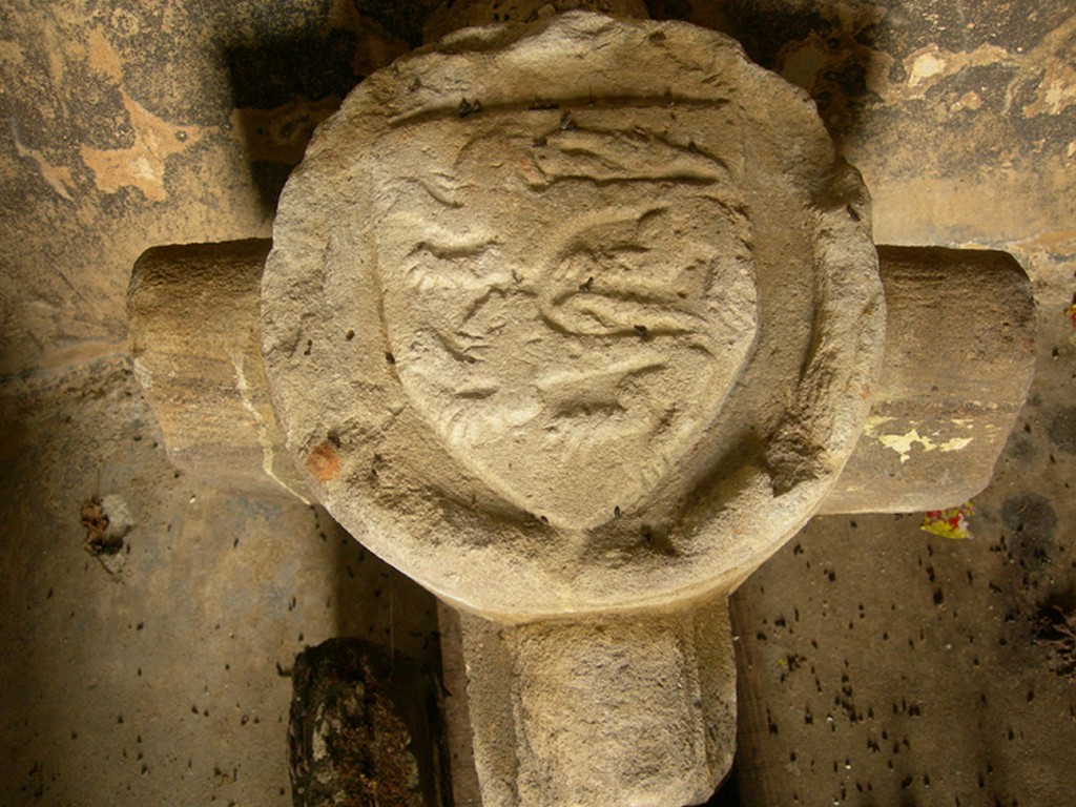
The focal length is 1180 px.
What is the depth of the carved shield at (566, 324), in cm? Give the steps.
Endpoints: (571, 128), (573, 531)
Actual span ~ 30.7 cm
Apparent span = sqrt((573 - 571)**2 + (531 - 128)**2) = 403 px
Distance from the camera = focal length * actual span / apparent span = 1180 * 30.7 / 403 = 89.9 cm
